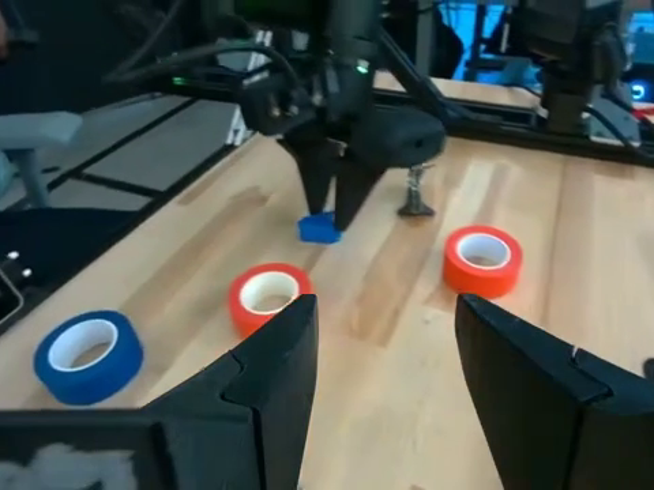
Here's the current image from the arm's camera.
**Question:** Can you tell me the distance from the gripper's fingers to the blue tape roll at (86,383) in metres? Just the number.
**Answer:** 0.252

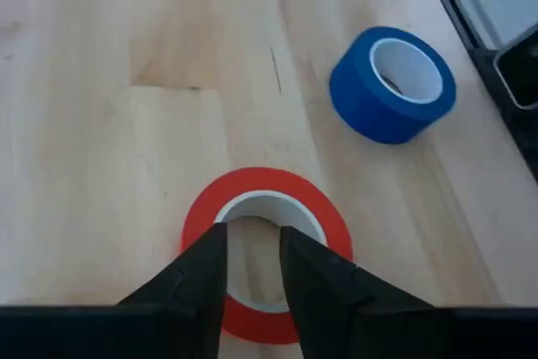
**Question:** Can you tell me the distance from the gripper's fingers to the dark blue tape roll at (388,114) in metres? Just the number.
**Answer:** 0.099

